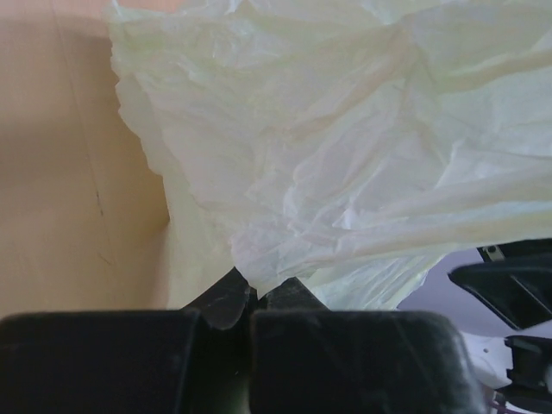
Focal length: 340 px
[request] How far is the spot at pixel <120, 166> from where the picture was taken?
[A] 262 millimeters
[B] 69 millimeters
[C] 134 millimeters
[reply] [A] 262 millimeters
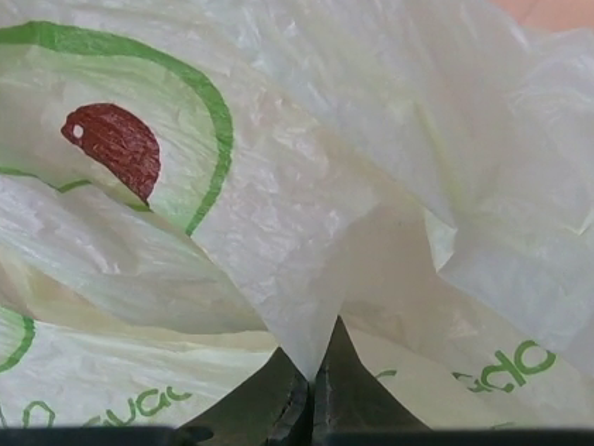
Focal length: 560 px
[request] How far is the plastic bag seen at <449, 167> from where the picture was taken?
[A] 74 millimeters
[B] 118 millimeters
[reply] [B] 118 millimeters
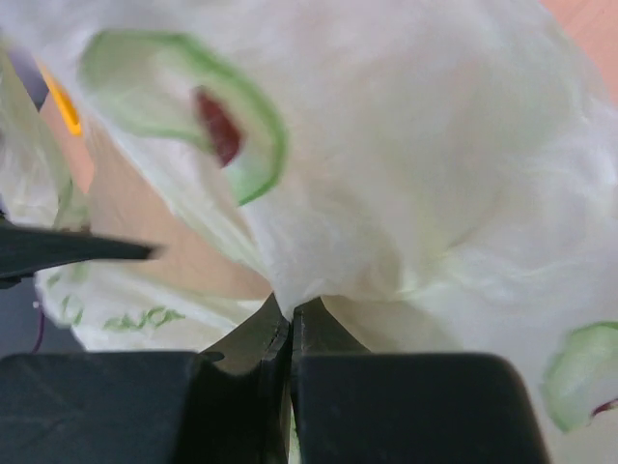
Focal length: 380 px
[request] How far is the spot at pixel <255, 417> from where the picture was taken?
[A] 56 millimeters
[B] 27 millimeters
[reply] [A] 56 millimeters
